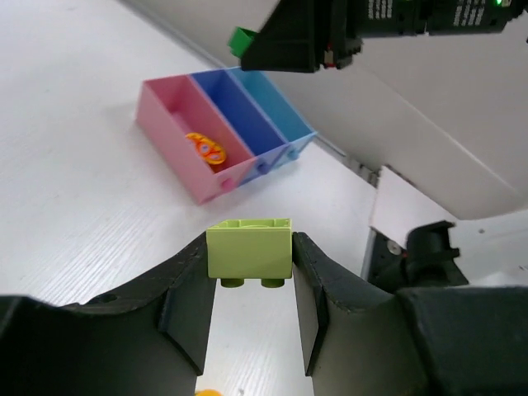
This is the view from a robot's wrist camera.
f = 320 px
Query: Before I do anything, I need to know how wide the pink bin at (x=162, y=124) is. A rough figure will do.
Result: about 10cm
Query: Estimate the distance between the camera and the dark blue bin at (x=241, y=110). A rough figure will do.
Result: about 52cm
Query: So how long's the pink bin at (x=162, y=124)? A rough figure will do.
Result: about 18cm
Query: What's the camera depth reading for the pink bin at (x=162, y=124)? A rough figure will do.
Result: about 43cm
